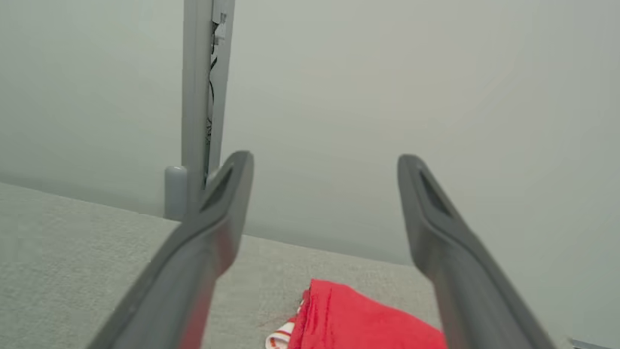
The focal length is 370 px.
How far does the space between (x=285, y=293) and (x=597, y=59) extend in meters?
0.490

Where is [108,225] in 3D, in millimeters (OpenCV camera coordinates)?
(-178, 44, 335)

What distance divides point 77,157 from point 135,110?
15.1cm

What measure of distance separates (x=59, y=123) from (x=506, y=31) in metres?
0.678

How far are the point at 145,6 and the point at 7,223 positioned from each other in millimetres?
314

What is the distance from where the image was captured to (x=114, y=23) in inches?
19.44

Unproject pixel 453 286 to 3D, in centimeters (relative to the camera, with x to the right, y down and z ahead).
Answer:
(2.7, 2.1, 7.0)

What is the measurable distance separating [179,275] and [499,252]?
68.6cm

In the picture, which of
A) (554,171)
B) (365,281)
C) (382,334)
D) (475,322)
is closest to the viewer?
(475,322)

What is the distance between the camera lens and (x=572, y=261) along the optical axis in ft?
2.098

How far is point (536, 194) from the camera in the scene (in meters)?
0.572

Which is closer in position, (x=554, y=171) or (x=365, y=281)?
(x=365, y=281)

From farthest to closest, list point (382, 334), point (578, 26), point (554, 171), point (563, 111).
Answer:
point (554, 171) → point (563, 111) → point (578, 26) → point (382, 334)

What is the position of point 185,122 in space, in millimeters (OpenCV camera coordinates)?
(-194, -82, 575)

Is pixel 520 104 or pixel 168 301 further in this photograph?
pixel 520 104

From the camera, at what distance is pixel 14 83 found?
56.2 cm

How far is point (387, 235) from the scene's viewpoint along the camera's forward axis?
2.148ft

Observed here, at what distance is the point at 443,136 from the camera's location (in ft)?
1.757

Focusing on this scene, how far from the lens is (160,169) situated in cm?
62.4

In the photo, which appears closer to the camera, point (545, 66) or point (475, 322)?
point (475, 322)

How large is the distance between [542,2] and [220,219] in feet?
1.665

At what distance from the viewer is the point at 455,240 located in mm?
76

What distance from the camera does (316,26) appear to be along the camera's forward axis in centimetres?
46.8
